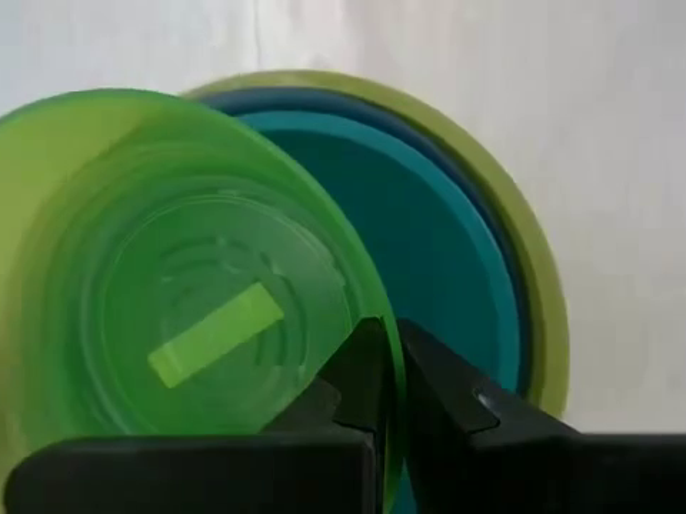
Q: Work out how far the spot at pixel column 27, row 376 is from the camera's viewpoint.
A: roughly 13.0cm
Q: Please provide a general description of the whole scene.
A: The photo looks down on several bowls above a pale surface. Teal, dark blue and olive-green bowls appear nested together, and a translucent bright green bowl partly covers them on the left. Black gripper fingers are visible along the lower edge.
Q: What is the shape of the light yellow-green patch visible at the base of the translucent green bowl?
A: The light yellow-green patch is rectangular.
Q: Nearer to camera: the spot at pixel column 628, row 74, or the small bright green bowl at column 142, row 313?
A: the small bright green bowl at column 142, row 313
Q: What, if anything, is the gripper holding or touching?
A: The gripper is holding the rim of the translucent bright green bowl.
